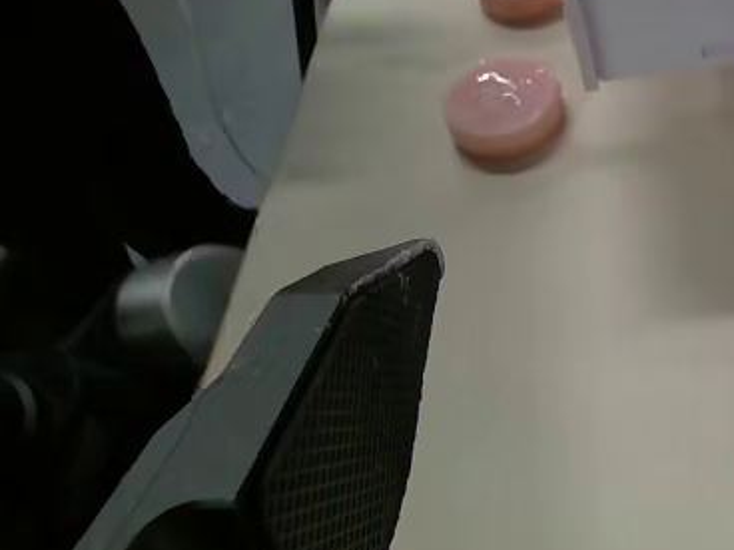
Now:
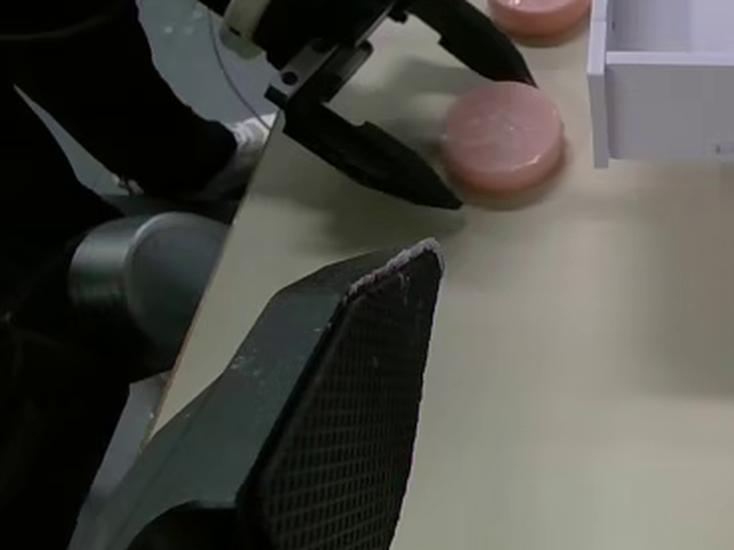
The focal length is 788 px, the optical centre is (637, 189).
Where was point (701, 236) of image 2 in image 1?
[707, 167]
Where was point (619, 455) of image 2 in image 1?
[650, 377]
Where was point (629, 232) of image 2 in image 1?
[636, 174]
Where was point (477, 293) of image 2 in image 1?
[494, 250]
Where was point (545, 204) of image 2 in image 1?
[550, 163]
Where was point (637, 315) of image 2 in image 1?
[653, 247]
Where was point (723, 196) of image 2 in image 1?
[725, 129]
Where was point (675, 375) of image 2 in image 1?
[697, 296]
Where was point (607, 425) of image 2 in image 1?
[634, 351]
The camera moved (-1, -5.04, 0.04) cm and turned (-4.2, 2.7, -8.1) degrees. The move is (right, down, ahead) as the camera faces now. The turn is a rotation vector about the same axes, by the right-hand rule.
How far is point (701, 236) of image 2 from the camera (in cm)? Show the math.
Match in image 1: (707, 167)
Lens distortion: small
With the camera's turn undone = (707, 167) rotated by (4.2, -2.7, 8.1) degrees = (677, 117)
Parallax in y = 117 - 236 = -119 px
Pixels from centre = 117 - 189 = -72 px
Depth = (focal length * move down - pixels from centre * move ahead) / parallax = (788 * (-5.04) - (-72) * 0.04) / (-119) = (-3971.52 - (-2.88)) / (-119) = -3968.64 / (-119) = 33.3 cm
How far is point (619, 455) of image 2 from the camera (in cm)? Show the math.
Match in image 1: (650, 377)
Lens distortion: small
With the camera's turn undone = (650, 377) rotated by (4.2, -2.7, 8.1) degrees = (591, 315)
Parallax in y = 315 - 455 = -140 px
Pixels from centre = 315 - 189 = 126 px
Depth = (focal length * move down - pixels from centre * move ahead) / parallax = (788 * (-5.04) - 126 * 0.04) / (-140) = (-3971.52 - 5.04) / (-140) = -3976.56 / (-140) = 28.4 cm
